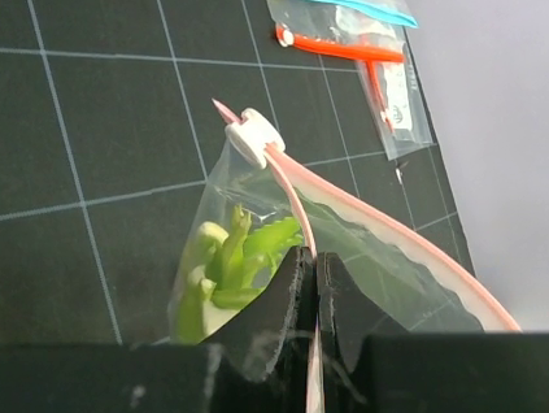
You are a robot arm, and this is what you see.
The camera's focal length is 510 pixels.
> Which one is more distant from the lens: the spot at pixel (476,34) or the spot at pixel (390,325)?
The spot at pixel (476,34) is further away.
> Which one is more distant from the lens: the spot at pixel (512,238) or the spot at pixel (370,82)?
The spot at pixel (512,238) is further away.
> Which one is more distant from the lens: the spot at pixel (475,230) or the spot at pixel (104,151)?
The spot at pixel (475,230) is further away.
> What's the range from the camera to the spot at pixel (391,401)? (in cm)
3.1cm from the camera.
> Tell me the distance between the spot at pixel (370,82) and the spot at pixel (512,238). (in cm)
About 33.9cm apart.
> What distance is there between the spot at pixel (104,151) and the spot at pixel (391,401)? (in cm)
Approximately 37.3cm.
